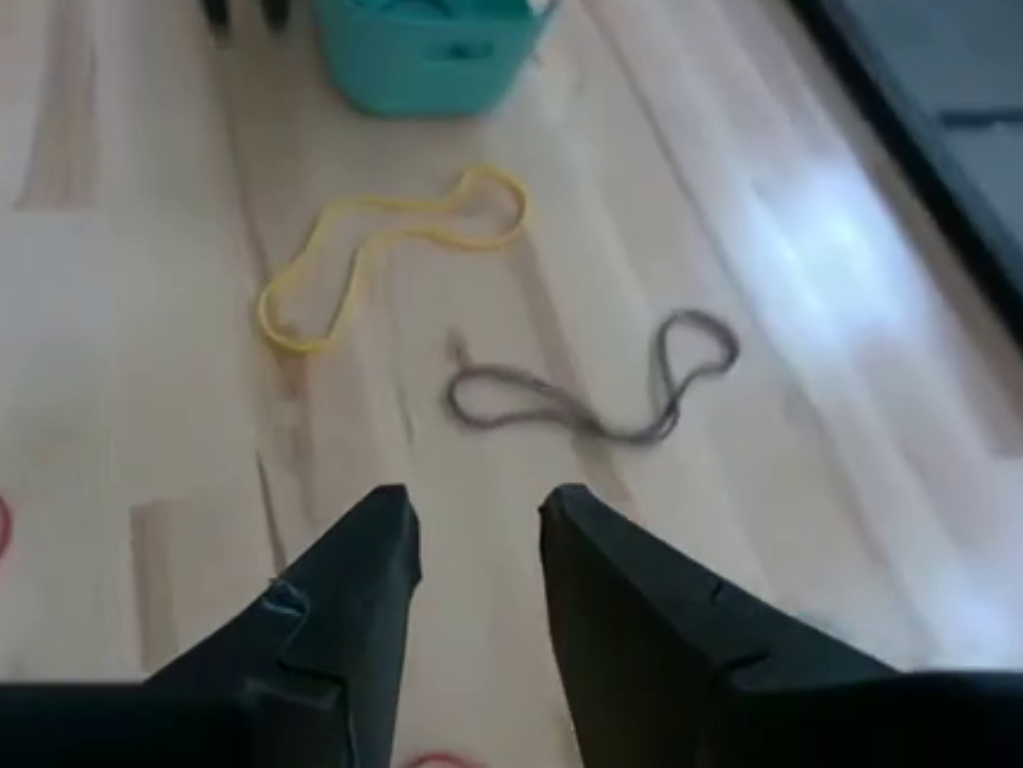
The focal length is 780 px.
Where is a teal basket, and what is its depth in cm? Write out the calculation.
Pixel: (427, 29)
Endpoints: (319, 42), (534, 42)
Size in the image = 534 - 319 = 215 px
Physical size ≈ 9.4 cm
Distance from the camera = focal length · physical size / size in the image = 780 · 9.4 / 215 = 34.1 cm
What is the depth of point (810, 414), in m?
0.325
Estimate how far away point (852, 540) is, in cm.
30.0
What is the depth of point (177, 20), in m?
0.367
